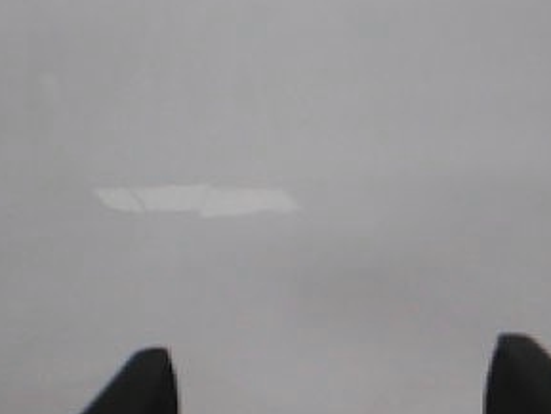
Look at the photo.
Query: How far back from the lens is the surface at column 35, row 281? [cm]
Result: Approximately 35.1 centimetres.
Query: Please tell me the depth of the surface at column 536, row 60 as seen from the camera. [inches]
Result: It's roughly 9.8 inches from the lens.
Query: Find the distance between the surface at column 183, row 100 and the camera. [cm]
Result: That's 31.1 centimetres.
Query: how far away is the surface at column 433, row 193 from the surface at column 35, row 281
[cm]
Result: It comes to 15.9 centimetres.
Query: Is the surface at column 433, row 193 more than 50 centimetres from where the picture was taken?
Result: no
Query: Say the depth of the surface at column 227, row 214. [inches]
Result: About 12.0 inches.
